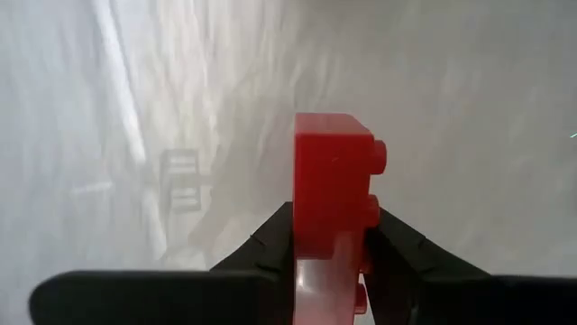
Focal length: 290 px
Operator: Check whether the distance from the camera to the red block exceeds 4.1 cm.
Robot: Yes.
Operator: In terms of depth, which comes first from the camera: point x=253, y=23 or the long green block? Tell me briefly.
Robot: I can't see the long green block here.
